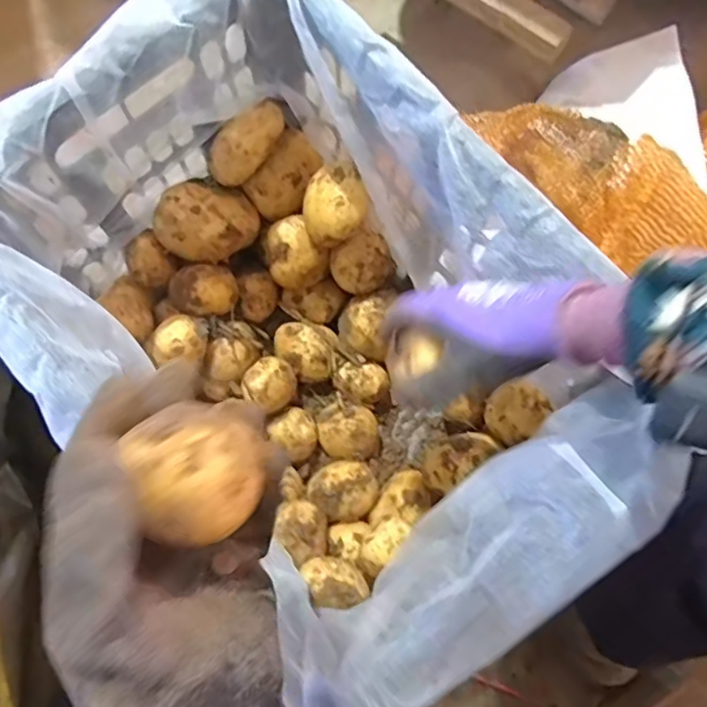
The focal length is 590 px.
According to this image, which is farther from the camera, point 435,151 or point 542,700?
point 542,700

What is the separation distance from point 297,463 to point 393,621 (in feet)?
0.859

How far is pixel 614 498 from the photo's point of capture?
0.357m

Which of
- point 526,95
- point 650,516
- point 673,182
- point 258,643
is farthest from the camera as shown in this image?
point 526,95

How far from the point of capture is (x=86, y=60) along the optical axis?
434 millimetres

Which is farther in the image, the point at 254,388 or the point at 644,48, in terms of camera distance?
the point at 644,48

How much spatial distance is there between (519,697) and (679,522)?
32.0cm

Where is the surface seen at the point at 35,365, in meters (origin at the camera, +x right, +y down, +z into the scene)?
(-0.217, 0.009, 0.390)

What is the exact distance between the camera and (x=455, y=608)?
1.148 ft

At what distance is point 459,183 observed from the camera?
17.43 inches

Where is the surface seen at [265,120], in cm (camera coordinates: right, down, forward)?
(-8.4, -21.9, 56.3)

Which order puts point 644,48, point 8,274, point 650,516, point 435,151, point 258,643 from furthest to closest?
point 644,48
point 435,151
point 8,274
point 650,516
point 258,643

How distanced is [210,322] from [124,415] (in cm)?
38.9

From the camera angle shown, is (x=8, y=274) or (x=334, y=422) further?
(x=334, y=422)

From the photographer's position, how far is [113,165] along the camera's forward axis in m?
0.498

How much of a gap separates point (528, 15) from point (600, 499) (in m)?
0.557

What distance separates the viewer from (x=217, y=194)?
1.946ft

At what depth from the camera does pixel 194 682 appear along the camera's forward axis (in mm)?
185

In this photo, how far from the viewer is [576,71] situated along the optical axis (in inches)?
29.05

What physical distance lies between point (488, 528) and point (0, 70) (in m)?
0.833

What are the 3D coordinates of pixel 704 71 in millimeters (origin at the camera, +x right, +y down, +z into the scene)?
(525, -419, 924)

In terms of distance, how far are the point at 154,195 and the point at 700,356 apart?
500 millimetres

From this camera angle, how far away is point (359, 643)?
0.369m
